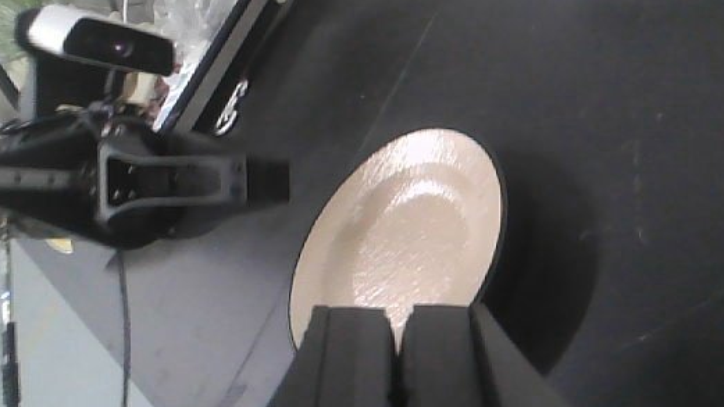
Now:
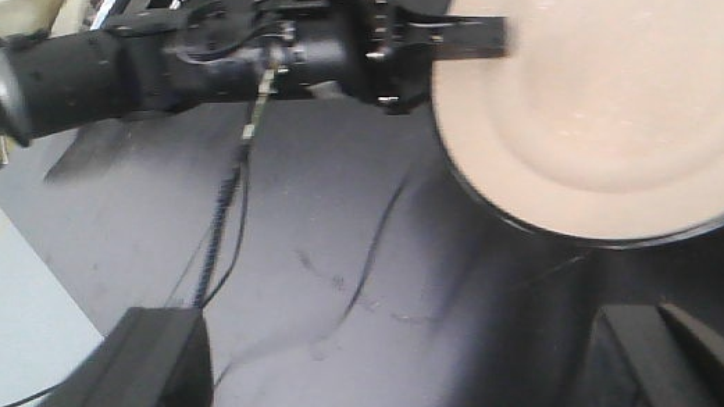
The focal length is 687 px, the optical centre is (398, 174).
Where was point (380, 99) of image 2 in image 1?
moved
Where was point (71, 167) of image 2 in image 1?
[132, 255]
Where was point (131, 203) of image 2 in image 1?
[192, 289]
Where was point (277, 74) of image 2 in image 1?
moved
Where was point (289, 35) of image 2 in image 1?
moved
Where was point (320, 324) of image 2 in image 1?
hidden
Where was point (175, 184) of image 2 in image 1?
[236, 270]
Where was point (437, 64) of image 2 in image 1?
moved
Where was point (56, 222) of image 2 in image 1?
[117, 310]
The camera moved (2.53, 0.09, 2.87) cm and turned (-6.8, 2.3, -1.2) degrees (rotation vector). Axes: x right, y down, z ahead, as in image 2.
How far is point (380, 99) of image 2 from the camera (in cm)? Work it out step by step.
Same point in image 1: it moved, so can't triangulate
Depth: about 40.8 cm
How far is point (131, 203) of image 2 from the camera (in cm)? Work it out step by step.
Same point in image 1: (192, 289)
Lens distortion: small
With the camera's turn undone = (192, 289) rotated by (6.8, -2.3, 1.2) degrees = (163, 203)
Disparity in x = 163 - 131 = 32 px
Pixels from centre = 163 - 398 = -235 px
Depth = (focal length * move right - pixels from centre * move ahead) / disparity = (687 * 2.53 - (-235) * 2.87) / 32 = (1738.11 - (-674.45)) / 32 = 2412.56 / 32 = 75.4 cm
